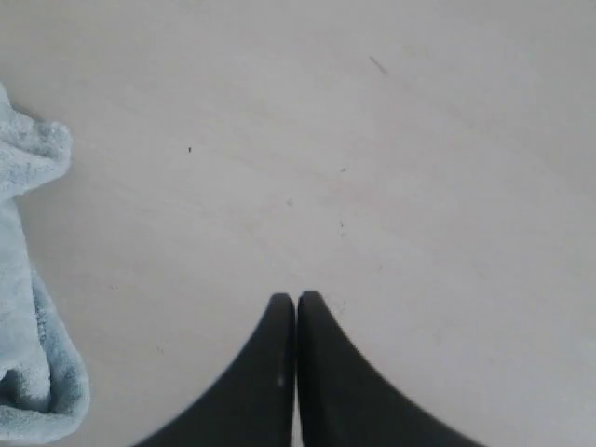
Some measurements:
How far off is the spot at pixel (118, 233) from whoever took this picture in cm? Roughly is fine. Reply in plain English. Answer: Relative to the camera, the spot at pixel (118, 233) sits at a depth of 29 centimetres.
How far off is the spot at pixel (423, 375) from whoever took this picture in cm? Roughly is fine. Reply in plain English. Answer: Relative to the camera, the spot at pixel (423, 375) sits at a depth of 32 centimetres.
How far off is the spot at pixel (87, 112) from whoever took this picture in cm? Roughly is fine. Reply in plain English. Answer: Relative to the camera, the spot at pixel (87, 112) sits at a depth of 30 centimetres.
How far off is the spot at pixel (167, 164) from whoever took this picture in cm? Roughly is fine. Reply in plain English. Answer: Relative to the camera, the spot at pixel (167, 164) sits at a depth of 30 centimetres.
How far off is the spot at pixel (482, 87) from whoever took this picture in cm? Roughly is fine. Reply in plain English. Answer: Relative to the camera, the spot at pixel (482, 87) sits at a depth of 35 centimetres.
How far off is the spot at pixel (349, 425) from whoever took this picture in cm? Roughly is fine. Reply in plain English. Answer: Relative to the camera, the spot at pixel (349, 425) sits at a depth of 6 centimetres.
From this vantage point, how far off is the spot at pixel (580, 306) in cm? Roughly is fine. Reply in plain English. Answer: The spot at pixel (580, 306) appears at a camera distance of 35 centimetres.
